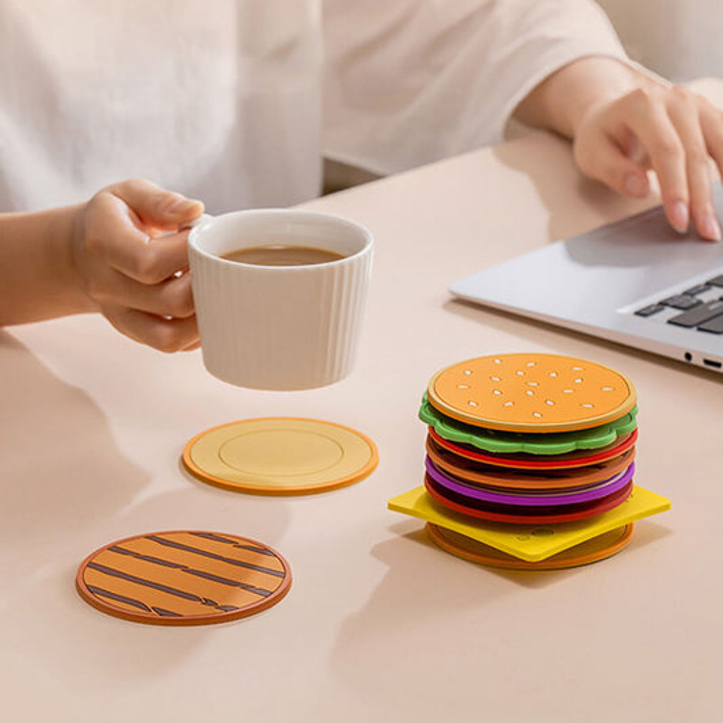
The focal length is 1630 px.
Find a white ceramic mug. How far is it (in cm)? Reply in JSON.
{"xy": [280, 299], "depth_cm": 81.4}
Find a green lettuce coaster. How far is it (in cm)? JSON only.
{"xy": [525, 438], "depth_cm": 77.8}
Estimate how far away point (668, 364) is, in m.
1.027
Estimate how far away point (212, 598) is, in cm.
75.6
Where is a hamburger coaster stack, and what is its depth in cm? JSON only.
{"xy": [531, 463], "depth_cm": 77.6}
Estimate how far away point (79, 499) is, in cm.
84.8
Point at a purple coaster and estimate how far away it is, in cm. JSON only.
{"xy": [533, 498], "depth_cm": 78.1}
